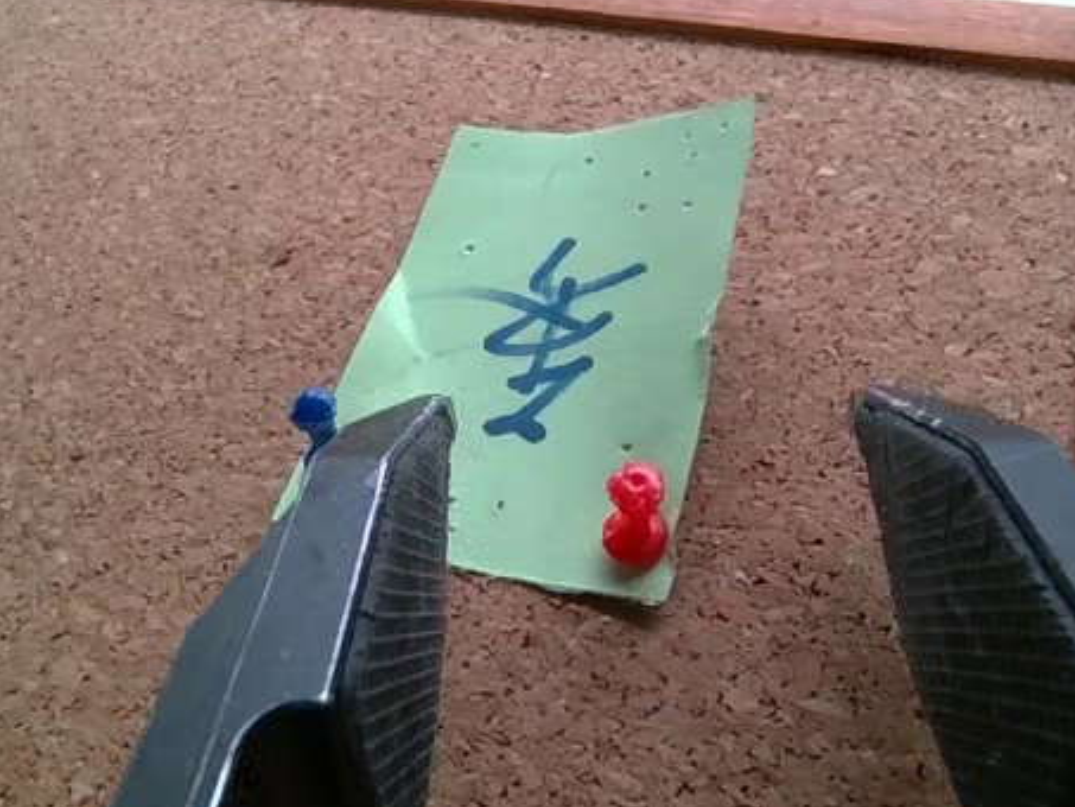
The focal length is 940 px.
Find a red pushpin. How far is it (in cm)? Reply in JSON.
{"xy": [637, 513], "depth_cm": 10.5}
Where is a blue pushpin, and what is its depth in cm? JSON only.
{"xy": [314, 409], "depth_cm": 11.3}
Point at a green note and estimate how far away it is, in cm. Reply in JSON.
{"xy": [565, 350], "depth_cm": 12.8}
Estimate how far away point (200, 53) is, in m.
0.194
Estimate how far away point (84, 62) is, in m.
0.198
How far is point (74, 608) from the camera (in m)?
0.113
